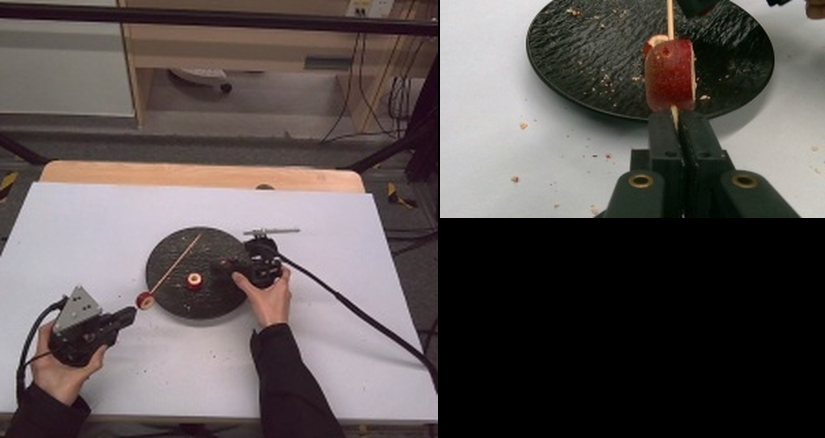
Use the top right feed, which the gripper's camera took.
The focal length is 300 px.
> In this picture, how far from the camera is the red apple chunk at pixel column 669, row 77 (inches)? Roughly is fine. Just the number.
4
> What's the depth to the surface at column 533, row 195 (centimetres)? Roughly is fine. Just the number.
18
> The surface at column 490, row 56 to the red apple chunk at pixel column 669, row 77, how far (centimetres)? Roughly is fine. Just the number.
22
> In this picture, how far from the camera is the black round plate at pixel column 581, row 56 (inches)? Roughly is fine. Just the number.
10
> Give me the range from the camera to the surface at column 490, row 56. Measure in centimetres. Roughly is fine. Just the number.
26
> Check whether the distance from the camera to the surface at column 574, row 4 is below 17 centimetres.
Nope
